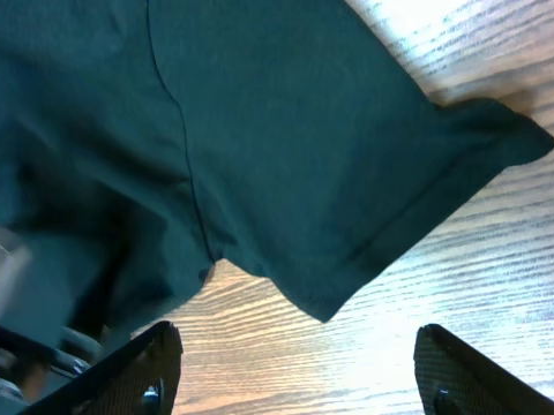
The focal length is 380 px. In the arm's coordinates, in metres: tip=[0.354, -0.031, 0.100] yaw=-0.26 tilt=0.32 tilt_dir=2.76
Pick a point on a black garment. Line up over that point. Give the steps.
Black garment: pixel (209, 128)
Spot straight below the gripper: (363, 199)
Offset right in the image ≈ -0.083 m
Offset up in the image ≈ 0.031 m
Image right, in the arm's axes = (cos(yaw), sin(yaw)) = (cos(-0.26), sin(-0.26)) = (0.966, -0.257)
Image up, in the arm's axes = (-sin(yaw), cos(yaw)) = (0.257, 0.966)
Move = offset right × image right + offset up × image up = -0.083 × (0.966, -0.257) + 0.031 × (0.257, 0.966) = (-0.072, 0.051) m
New position = tip + move = (0.354, -0.031) + (-0.072, 0.051) = (0.282, 0.020) m
Length of the move = √((-0.072)² + 0.051²) = 0.088 m
Lined up before moving (within 0.02 m)? 0.088 ≥ 0.02, so no
